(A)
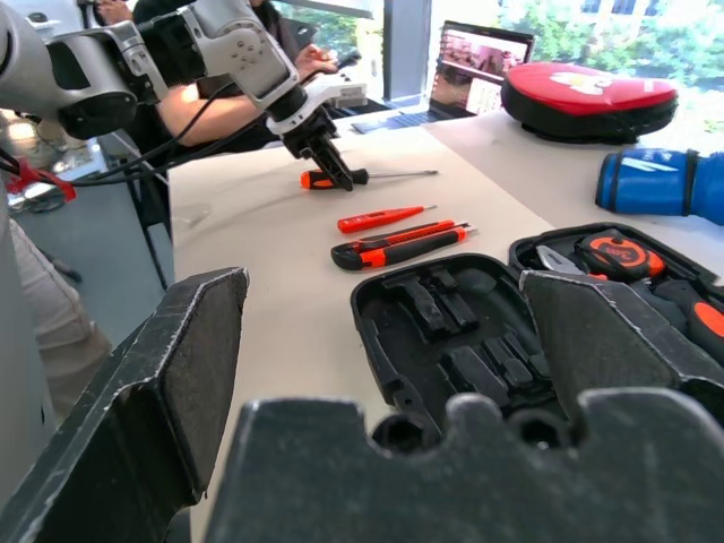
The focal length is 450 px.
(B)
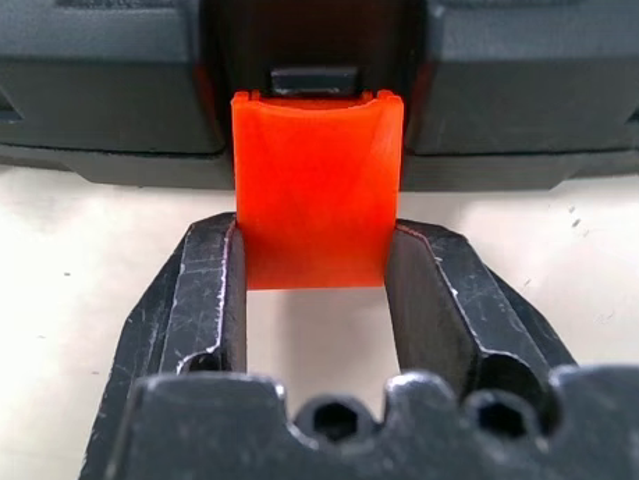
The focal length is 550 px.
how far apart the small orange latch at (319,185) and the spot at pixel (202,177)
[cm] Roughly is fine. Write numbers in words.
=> four centimetres
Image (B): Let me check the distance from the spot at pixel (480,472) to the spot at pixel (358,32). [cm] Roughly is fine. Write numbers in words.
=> seven centimetres
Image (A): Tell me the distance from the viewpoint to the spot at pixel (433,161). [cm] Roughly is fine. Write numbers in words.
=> fifty-seven centimetres
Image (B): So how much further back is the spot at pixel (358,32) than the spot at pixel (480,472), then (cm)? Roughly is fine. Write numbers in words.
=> four centimetres
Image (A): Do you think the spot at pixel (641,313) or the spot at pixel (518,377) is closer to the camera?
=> the spot at pixel (641,313)
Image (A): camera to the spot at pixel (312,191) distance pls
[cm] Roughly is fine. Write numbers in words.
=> fifty-three centimetres
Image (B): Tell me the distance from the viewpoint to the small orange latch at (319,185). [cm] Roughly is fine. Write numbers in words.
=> nine centimetres
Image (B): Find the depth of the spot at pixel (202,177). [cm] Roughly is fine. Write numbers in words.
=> twelve centimetres
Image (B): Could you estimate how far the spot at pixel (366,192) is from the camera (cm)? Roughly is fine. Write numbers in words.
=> nine centimetres
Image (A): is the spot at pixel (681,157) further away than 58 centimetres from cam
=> no
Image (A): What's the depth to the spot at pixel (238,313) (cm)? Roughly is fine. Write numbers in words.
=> ten centimetres
